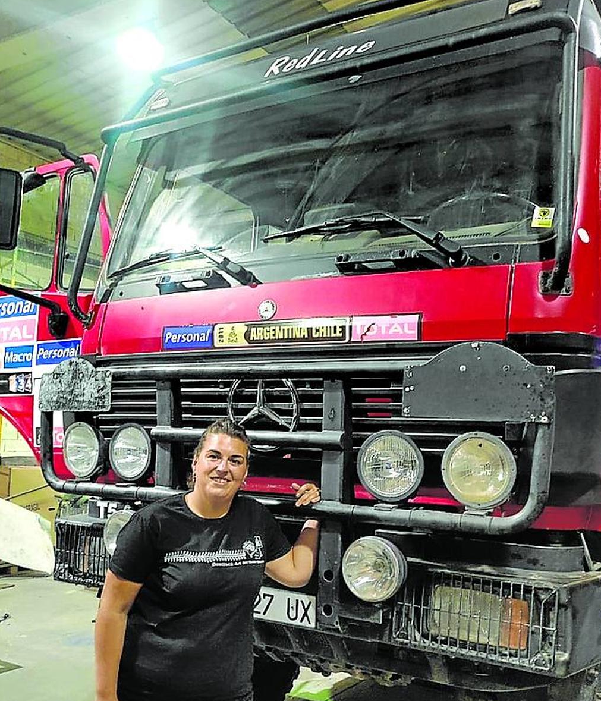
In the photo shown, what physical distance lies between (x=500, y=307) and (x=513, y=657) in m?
1.01

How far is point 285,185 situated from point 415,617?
1.79 metres

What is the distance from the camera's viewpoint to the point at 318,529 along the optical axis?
8.47ft

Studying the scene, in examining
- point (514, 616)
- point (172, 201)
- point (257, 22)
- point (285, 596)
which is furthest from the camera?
point (257, 22)

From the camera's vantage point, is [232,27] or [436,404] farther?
[232,27]

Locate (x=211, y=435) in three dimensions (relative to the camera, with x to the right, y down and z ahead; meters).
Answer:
(-0.27, 0.26, 2.43)

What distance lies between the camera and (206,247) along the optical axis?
329 cm

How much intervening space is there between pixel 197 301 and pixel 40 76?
17.3 ft

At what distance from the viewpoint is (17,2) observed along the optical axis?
19.3ft

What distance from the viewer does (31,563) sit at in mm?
5772

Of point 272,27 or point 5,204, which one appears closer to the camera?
point 5,204

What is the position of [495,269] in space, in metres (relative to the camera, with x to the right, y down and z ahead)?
(0.61, -0.25, 2.52)

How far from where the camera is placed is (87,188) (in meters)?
4.26

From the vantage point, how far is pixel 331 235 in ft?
9.62

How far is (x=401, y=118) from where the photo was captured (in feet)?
10.1

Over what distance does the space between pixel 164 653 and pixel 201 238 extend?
168 centimetres

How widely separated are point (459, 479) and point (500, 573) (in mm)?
284

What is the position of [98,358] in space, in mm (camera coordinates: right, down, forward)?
(-842, 32, 3404)

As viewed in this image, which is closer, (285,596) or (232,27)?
(285,596)

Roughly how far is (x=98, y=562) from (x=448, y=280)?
1.69 meters

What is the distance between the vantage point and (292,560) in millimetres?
2546

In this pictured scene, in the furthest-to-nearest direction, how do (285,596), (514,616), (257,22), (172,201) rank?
1. (257,22)
2. (172,201)
3. (285,596)
4. (514,616)

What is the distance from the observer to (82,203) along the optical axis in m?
4.22
